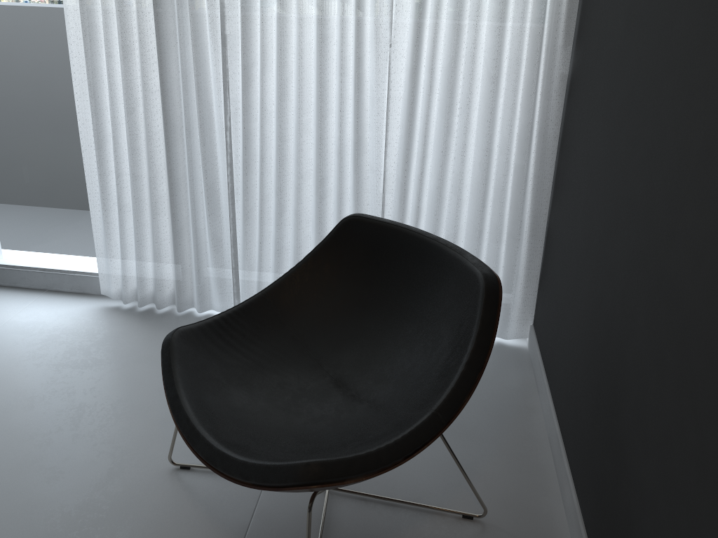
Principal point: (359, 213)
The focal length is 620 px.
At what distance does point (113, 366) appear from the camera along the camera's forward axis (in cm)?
230

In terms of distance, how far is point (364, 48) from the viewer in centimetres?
221

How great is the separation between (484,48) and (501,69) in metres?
0.10

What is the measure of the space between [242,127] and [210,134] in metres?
0.16

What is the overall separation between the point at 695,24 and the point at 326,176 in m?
1.48

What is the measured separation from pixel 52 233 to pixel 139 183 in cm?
61

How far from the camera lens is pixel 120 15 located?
2.25m

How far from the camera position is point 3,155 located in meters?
2.69

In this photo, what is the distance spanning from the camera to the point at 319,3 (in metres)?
2.13

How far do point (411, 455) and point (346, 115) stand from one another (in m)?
1.32

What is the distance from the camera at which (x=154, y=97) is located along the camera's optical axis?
7.85ft

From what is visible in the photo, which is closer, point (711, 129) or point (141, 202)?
point (711, 129)

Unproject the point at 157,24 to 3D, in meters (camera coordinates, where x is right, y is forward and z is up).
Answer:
(-0.73, 2.23, 0.68)

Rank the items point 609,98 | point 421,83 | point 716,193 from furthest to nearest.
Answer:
point 421,83
point 609,98
point 716,193

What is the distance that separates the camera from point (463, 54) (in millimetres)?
2192

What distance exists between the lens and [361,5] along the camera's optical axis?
2125 millimetres

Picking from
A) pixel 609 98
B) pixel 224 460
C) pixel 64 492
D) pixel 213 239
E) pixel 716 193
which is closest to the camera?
pixel 716 193

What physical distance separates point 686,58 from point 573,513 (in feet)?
3.89

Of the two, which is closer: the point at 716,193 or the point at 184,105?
the point at 716,193

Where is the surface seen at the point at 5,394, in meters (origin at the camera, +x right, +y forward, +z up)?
(-1.22, 2.13, -0.62)

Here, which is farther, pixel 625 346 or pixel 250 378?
pixel 250 378

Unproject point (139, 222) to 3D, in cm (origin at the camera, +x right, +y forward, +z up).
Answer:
(-90, 255, -4)

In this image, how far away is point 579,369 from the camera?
5.67 feet
